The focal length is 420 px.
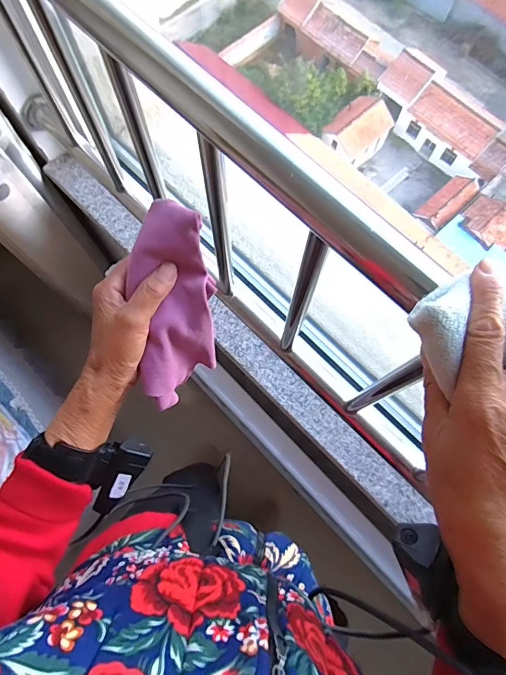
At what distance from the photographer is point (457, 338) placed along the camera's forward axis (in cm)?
23.0

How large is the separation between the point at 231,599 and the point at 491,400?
19.9cm

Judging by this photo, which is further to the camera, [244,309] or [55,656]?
[244,309]

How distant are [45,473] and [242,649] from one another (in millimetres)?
216

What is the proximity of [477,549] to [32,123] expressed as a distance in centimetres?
91.0

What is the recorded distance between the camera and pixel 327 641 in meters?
0.291

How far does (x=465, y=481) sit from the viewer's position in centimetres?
22.0

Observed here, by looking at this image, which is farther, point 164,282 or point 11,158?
point 11,158

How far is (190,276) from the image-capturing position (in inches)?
14.26

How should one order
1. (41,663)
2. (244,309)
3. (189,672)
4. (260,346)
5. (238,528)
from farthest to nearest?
(260,346)
(244,309)
(238,528)
(189,672)
(41,663)

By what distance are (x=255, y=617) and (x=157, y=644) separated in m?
0.062

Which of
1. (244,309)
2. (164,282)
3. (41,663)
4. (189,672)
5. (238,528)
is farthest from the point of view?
(244,309)

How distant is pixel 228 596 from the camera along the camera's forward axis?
269 millimetres

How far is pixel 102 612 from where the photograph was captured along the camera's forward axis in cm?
23.4

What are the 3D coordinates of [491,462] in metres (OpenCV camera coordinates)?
(0.123, 0.064, 0.215)

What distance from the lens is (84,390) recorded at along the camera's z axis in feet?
1.158

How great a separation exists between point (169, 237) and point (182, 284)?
44 mm

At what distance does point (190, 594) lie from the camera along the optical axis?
0.871 feet

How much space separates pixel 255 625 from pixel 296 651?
26mm

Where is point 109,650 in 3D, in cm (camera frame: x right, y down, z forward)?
(-7.2, 15.7, 21.0)

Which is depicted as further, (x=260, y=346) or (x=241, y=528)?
(x=260, y=346)

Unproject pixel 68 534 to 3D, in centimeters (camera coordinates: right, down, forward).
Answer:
(-16.3, 17.3, 36.9)

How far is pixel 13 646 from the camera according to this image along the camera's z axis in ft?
0.631
